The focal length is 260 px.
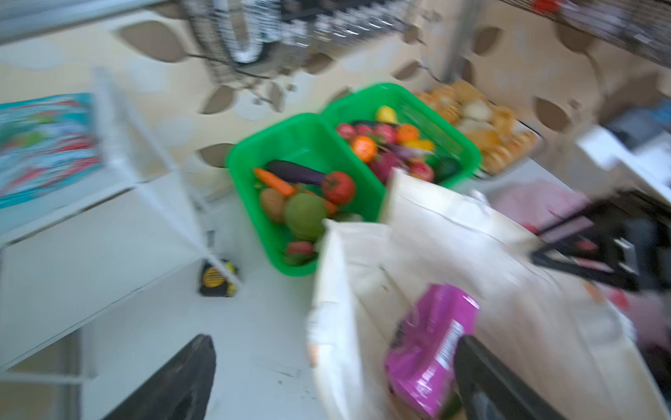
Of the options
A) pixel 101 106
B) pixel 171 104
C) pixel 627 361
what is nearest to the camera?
pixel 627 361

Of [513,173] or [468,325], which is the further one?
[513,173]

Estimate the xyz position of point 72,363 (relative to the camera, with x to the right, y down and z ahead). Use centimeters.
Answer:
(-48.9, 26.6, 49.0)

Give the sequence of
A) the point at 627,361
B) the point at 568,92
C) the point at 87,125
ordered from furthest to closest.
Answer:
1. the point at 568,92
2. the point at 87,125
3. the point at 627,361

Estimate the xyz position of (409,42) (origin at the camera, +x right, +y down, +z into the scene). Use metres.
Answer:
(0.210, -0.441, 0.716)

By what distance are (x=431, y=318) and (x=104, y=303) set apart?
0.453m

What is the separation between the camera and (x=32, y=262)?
41.4 cm

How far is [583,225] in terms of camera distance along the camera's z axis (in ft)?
0.880

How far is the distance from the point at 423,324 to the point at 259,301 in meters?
0.336

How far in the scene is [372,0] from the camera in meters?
0.399

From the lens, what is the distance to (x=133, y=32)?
0.403 metres

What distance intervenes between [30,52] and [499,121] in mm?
961

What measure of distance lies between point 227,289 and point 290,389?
0.207m

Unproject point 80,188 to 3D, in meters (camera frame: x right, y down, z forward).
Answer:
(-0.257, -0.021, 0.261)

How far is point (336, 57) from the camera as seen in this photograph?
627mm

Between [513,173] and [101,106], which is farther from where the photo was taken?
[513,173]

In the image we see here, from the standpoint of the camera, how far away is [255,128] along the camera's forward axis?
64.1 cm

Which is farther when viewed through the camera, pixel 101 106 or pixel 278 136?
pixel 278 136

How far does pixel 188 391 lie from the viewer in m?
0.080

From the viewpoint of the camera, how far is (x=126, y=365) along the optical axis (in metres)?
0.484

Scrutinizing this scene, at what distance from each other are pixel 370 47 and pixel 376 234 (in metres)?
0.530

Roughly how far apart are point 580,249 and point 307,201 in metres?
0.409

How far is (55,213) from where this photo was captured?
0.831ft
